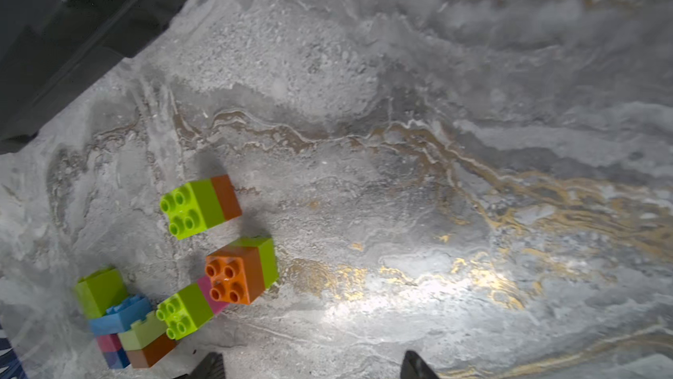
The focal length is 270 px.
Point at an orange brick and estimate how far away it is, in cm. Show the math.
Pixel: (234, 263)
Edge pixels: (211, 279), (262, 271)
Apparent span = √((262 − 211)² + (279 − 271)²) = 52 px
True span ≈ 3.5 cm
Distance = focal length × true span / apparent span = 270 × 3.5 / 52 = 18.2 cm
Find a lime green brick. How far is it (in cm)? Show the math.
Pixel: (183, 311)
Edge pixels: (174, 294), (194, 331)
Apparent span = √((194 − 174)² + (331 − 294)²) = 42 px
True span ≈ 3.1 cm
Distance = focal length × true span / apparent span = 270 × 3.1 / 42 = 19.9 cm
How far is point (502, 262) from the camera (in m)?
0.15
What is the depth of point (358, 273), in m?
0.18
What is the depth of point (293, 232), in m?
0.20
